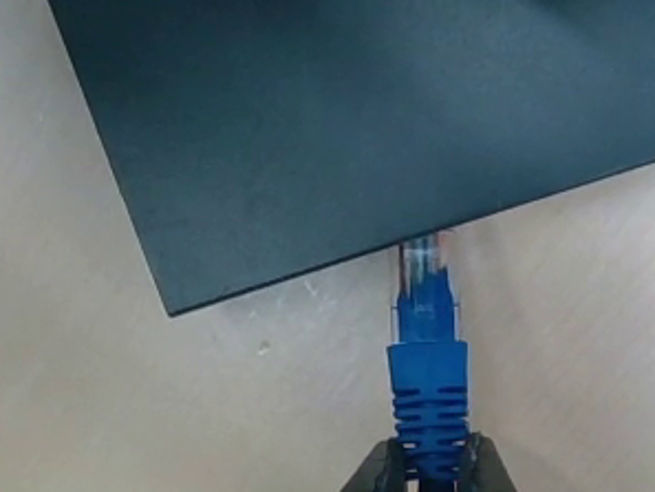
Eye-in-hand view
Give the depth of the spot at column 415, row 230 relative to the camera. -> It's about 13.5 cm away.
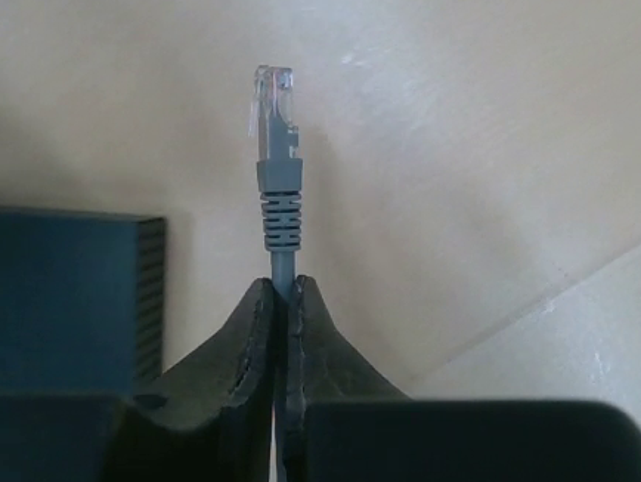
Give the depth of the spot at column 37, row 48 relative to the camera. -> It's about 20.1 cm away.
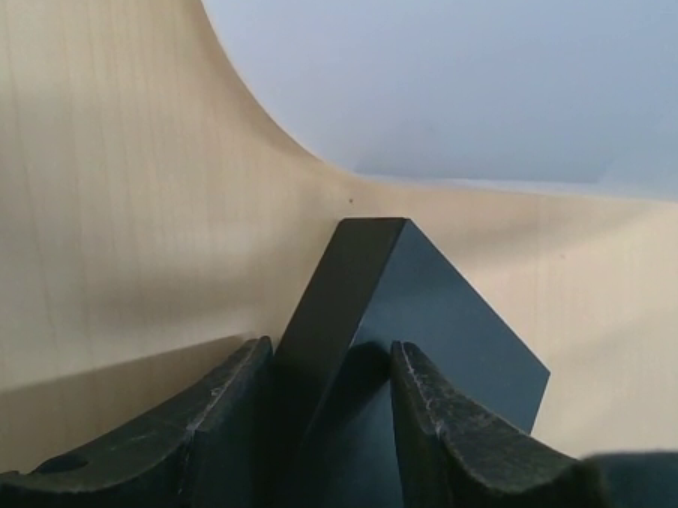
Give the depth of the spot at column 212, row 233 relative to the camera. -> It's about 14.2 cm away.
